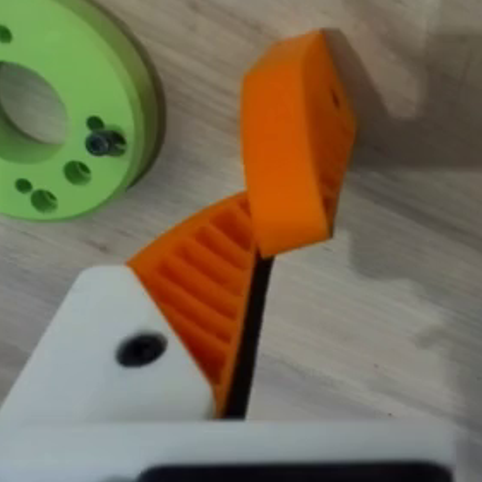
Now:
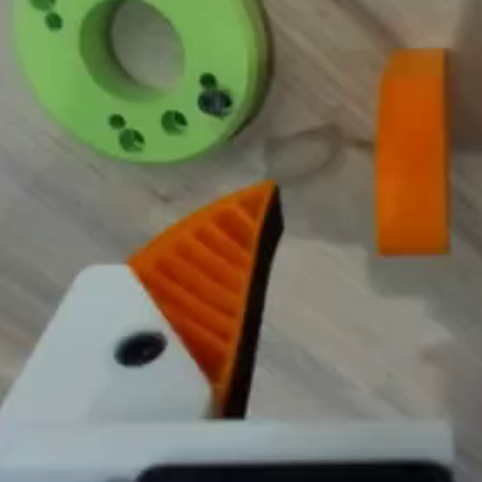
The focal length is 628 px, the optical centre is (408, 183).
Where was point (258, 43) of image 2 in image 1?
[133, 73]
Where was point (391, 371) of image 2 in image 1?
[377, 362]
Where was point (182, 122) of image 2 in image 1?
[86, 170]
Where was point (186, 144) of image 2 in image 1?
[96, 191]
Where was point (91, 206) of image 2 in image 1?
[39, 272]
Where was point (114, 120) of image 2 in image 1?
[20, 185]
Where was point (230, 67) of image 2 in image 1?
[111, 104]
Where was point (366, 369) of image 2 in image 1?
[351, 366]
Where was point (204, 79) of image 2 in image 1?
[91, 123]
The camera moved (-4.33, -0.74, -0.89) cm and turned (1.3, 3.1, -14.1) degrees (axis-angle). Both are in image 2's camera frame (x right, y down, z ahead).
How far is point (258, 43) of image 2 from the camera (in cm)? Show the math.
Same point in image 1: (133, 73)
Lens distortion: small
With the camera's turn undone = (133, 73) rotated by (-1.3, -3.1, 14.1) degrees = (128, 16)
Parallax in x = 128 - 258 = -130 px
Pixels from centre = 128 - 408 = -280 px
Depth = (focal length * move right - pixels from centre * move ahead) / parallax = (628 * (-4.33) - (-280) * (-0.89)) / (-130) = (-2719.24 - 249.2) / (-130) = -2968.44 / (-130) = 22.8 cm
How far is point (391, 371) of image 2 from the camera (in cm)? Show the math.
Same point in image 1: (377, 362)
Lens distortion: small
With the camera's turn undone = (377, 362) rotated by (-1.3, -3.1, 14.1) degrees = (298, 361)
Parallax in x = 298 - 391 = -93 px
Pixels from centre = 298 - 408 = -110 px
Depth = (focal length * move right - pixels from centre * move ahead) / parallax = (628 * (-4.33) - (-110) * (-0.89)) / (-93) = (-2719.24 - 97.9) / (-93) = -2817.14 / (-93) = 30.3 cm
